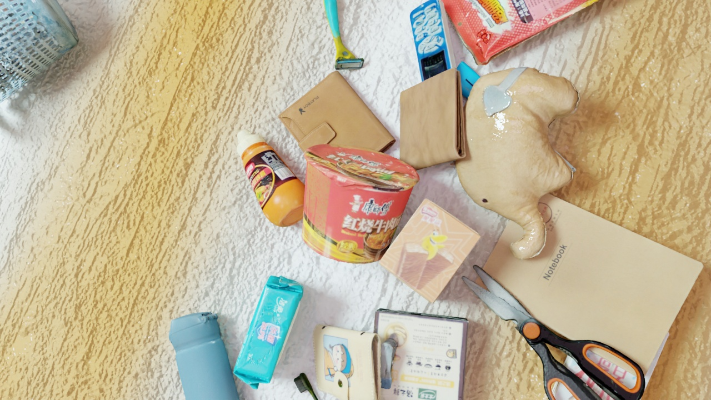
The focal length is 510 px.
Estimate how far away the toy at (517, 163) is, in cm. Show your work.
Edges: (546, 73), (516, 257)
Physical span across the view ≈ 22.6 cm
Span in pixels = √((546 − 516)² + (257 − 73)²) = 186 px
Distance from the camera = focal length × physical span / span in pixels = 510 × 22.6 / 186 = 62.0 cm
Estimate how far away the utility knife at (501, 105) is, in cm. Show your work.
Edges: (462, 94), (576, 170)
Physical span across the view ≈ 17.6 cm
Span in pixels = √((576 − 462)² + (170 − 94)²) = 137 px
Distance from the camera = focal length × physical span / span in pixels = 510 × 17.6 / 137 = 65.5 cm
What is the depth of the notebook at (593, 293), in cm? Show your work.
Edges: (499, 235), (677, 316)
Physical span across the view ≈ 23.1 cm
Span in pixels = √((677 − 499)² + (316 − 235)²) = 196 px
Distance from the camera = focal length × physical span / span in pixels = 510 × 23.1 / 196 = 60.1 cm
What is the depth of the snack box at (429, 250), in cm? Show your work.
Edges: (453, 216), (405, 284)
Physical span across the view ≈ 10.1 cm
Span in pixels = √((453 − 405)² + (284 − 216)²) = 83 px
Distance from the camera = focal length × physical span / span in pixels = 510 × 10.1 / 83 = 62.1 cm
